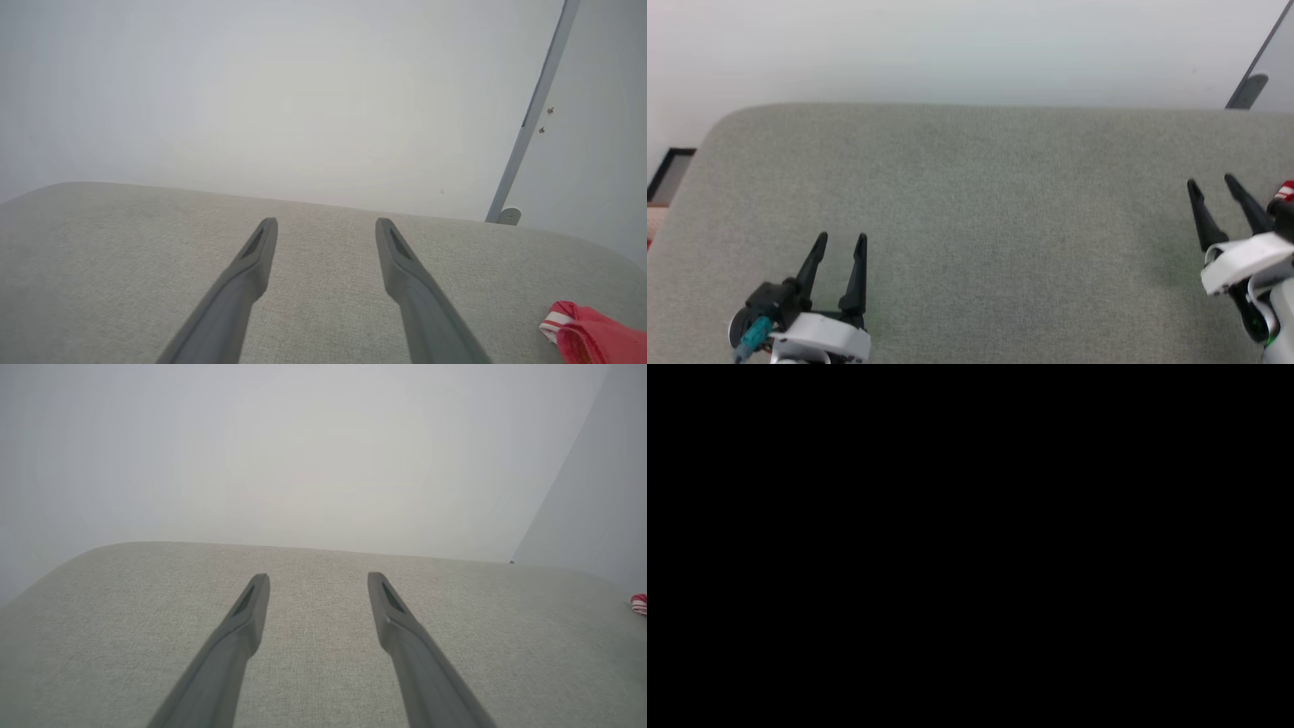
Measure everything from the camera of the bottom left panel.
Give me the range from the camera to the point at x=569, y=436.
Its depth is about 57.9 cm.

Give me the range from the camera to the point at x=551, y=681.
Its depth is about 24.3 cm.

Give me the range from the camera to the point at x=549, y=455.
Its depth is about 59.8 cm.

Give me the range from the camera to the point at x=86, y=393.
Its depth is about 43.0 cm.

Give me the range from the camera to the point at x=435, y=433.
Its depth is about 54.2 cm.

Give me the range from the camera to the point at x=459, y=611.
Its depth is about 32.3 cm.

